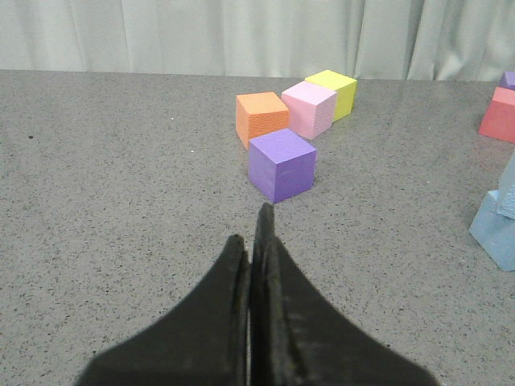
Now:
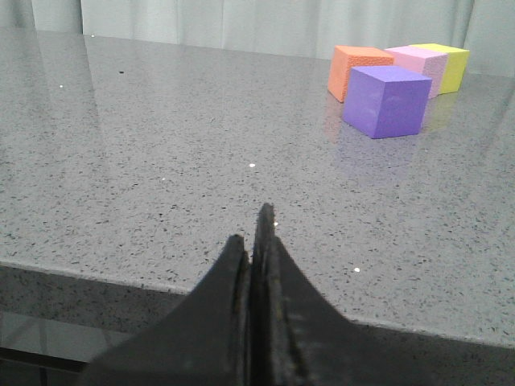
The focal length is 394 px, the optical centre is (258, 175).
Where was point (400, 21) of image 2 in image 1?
[299, 37]
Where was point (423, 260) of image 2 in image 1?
hidden
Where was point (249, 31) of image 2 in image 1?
[156, 54]
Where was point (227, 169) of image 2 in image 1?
[148, 275]
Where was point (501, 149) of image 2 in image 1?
[375, 197]
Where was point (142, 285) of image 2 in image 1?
out of view
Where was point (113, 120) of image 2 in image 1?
[34, 222]
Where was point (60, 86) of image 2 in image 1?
out of view
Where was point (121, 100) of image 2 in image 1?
[37, 187]
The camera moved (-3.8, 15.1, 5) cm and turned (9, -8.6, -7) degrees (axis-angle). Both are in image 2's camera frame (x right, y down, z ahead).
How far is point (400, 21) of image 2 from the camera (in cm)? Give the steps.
In image 1: (299, 37)
Lens distortion: small
Corrected for the turn = (299, 37) rotated by (-9, 8.6, 7) degrees = (370, 110)
Parallax in y = 110 - 21 = 89 px
Pixels from centre = 110 - 175 = -65 px
Depth = (focal length * move down - pixels from centre * move ahead) / parallax = (394 * 15.1 - (-65) * 5) / 89 = (5949.4 - (-325)) / 89 = 6274.4 / 89 = 70.5 cm
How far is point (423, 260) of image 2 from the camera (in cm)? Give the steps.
In image 1: hidden, so can't triangulate
Depth by eye ~ 23.6 cm
